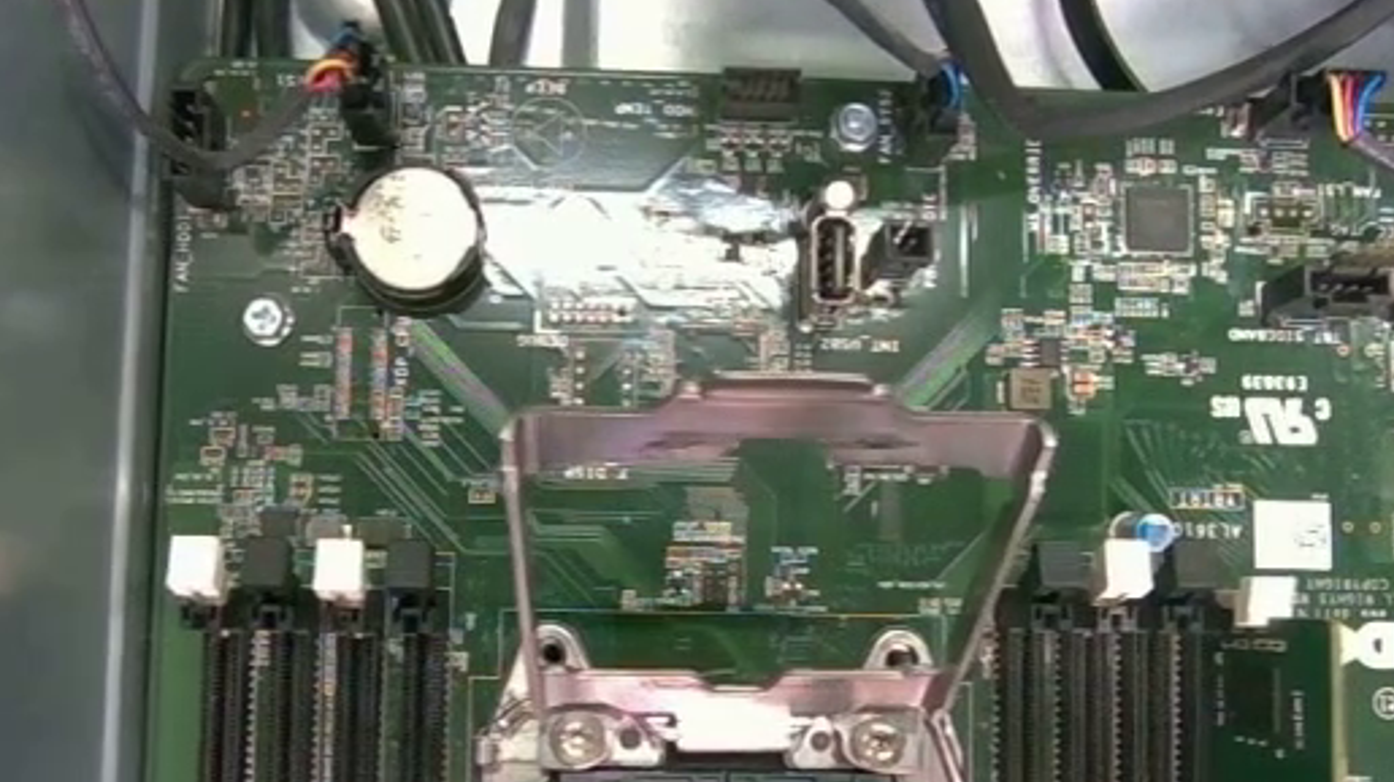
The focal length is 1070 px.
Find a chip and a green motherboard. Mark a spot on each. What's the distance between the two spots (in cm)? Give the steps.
Chip: at (1157, 212), depth ≈ 18.0 cm
Green motherboard: at (1251, 767), depth ≈ 15.8 cm
Offset across the image ≈ 8.9 cm
Depth offset = 18.0 − 15.8 = 2.2 cm
Straight-line distance = √(offset across the image² + depth offset²) = √(8.9² + 2.2²) = 9.2 cm
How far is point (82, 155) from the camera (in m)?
0.148
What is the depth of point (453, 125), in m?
0.175
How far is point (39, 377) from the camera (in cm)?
13.9
